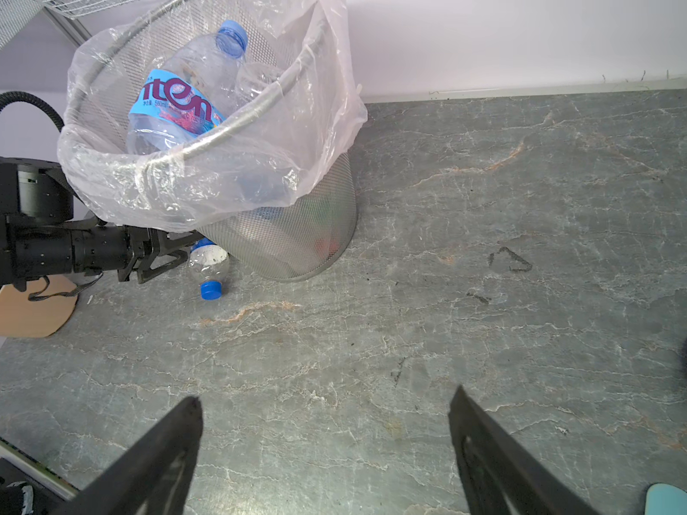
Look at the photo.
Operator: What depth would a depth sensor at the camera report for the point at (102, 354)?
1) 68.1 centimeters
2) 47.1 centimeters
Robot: 2)
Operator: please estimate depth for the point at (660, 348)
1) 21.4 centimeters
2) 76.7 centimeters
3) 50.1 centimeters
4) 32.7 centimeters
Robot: 4)
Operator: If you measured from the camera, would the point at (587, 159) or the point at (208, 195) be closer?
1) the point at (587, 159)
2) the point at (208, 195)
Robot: 2)
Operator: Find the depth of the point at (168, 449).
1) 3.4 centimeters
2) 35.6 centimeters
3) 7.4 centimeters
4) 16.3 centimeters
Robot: 3)
